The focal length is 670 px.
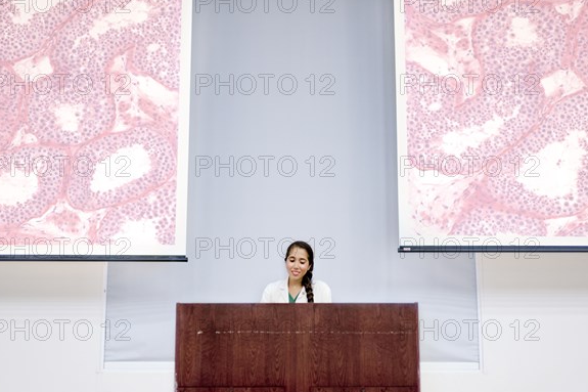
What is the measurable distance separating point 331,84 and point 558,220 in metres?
1.45

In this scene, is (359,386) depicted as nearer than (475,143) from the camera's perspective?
Yes

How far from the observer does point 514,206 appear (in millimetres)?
3568

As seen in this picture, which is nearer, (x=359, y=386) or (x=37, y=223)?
(x=359, y=386)

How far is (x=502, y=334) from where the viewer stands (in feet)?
12.2

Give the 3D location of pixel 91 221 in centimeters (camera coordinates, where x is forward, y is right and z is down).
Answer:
(355, -107, 13)

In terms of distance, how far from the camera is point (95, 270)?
12.2ft

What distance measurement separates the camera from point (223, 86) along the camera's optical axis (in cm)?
389

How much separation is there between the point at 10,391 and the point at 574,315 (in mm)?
3102

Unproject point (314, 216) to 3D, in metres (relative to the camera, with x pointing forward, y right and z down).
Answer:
(3.80, 0.12, 0.12)

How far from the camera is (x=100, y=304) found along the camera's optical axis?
146 inches

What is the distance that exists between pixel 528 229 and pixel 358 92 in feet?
3.96

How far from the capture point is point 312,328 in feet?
7.56

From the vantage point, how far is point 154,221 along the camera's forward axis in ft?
11.6

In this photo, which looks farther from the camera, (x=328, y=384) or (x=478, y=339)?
(x=478, y=339)

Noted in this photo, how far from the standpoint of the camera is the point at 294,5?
3970mm

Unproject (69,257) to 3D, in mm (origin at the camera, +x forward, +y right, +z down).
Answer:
(3496, -1168, 318)

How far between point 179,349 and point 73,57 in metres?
2.07

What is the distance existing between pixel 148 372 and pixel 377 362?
1.77 meters

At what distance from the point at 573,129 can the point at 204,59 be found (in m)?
2.09

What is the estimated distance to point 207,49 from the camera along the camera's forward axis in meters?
3.91
